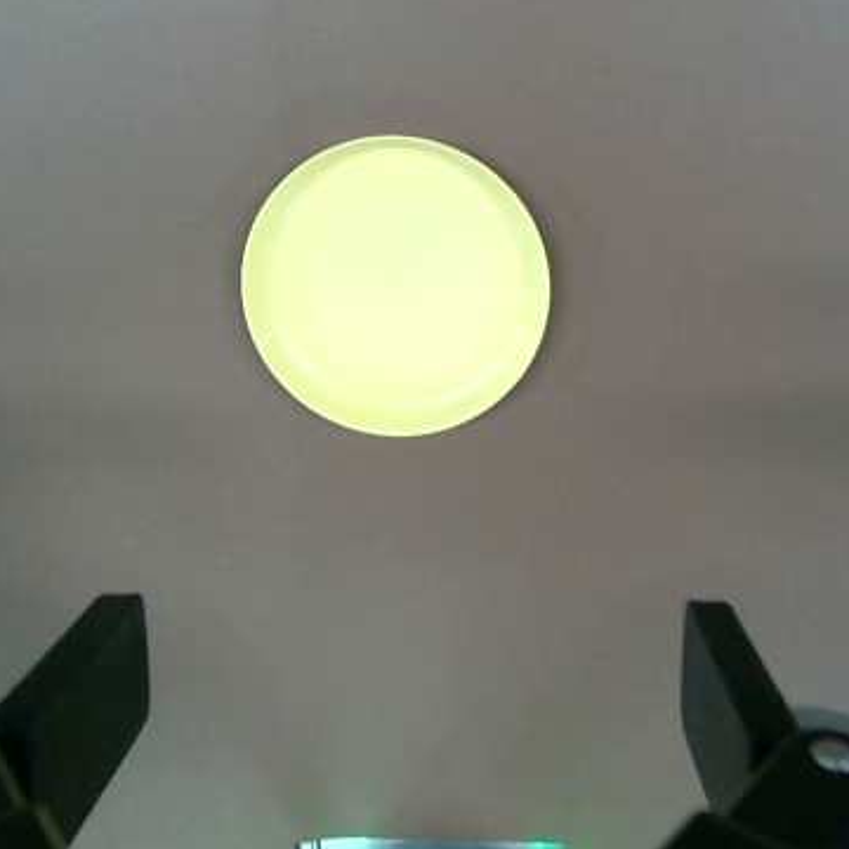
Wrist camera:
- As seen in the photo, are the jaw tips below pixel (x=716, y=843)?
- No.
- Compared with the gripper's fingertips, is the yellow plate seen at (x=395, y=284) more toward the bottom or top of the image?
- Top.
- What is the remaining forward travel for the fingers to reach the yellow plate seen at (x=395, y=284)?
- 40.3 centimetres.
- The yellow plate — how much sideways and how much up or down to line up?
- 4.0 centimetres to the left and 1.8 centimetres up.
